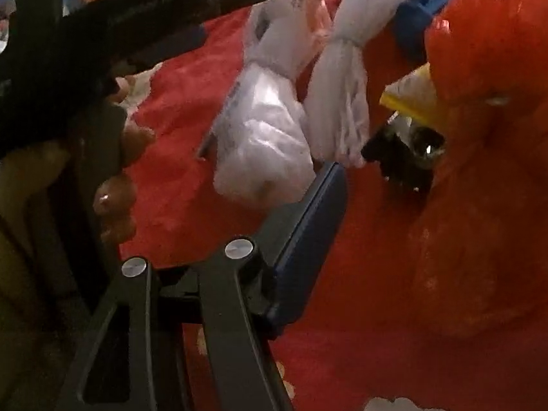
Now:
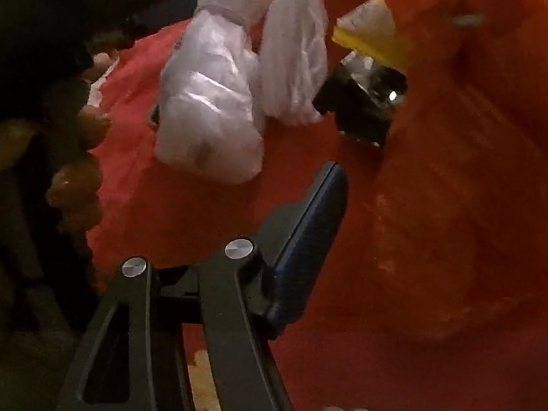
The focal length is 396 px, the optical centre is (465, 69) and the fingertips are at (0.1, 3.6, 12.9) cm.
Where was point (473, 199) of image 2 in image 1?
[496, 234]
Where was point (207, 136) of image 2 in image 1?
[270, 175]
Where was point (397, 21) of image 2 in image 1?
[441, 98]
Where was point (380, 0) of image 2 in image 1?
[424, 75]
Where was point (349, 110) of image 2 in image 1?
[394, 161]
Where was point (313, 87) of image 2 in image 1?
[359, 139]
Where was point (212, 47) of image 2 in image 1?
[268, 99]
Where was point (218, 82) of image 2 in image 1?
[280, 130]
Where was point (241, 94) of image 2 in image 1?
[300, 141]
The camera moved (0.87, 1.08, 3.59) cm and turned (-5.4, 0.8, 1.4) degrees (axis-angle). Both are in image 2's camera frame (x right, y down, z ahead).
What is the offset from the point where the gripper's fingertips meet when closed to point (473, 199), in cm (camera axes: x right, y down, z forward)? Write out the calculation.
Same point in image 1: (496, 234)
Lens distortion: too large to triangulate
Estimated depth ≈ 9.8 cm
Right of the camera = (x − centre x) × depth / focal length = (473 − 465) × 9.8 / 396 = 0.2 cm
Down from the camera = (y − centre y) × depth / focal length = (199 − 69) × 9.8 / 396 = 3.2 cm
From the fingertips = (right, down, depth) − fingertips = (0.2, 3.2, 9.8) − (0.1, 3.6, 12.9) = (0.1, -0.4, -3.1) cm
If I closed now, would that point be between the fingertips? maybe
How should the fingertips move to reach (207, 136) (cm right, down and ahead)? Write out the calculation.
Same point in image 1: (270, 175)
Lens distortion: too large to triangulate
Estimated depth ≈ 12.4 cm
Right of the camera ≈ -9.7 cm
Down from the camera ≈ 2.5 cm
From the fingertips = (right, down, depth) − fingertips = (-9.7, 2.5, 12.4) − (0.1, 3.6, 12.9) = (-9.8, -1.1, -0.5) cm
If I closed now, would that point be between the fingertips? no
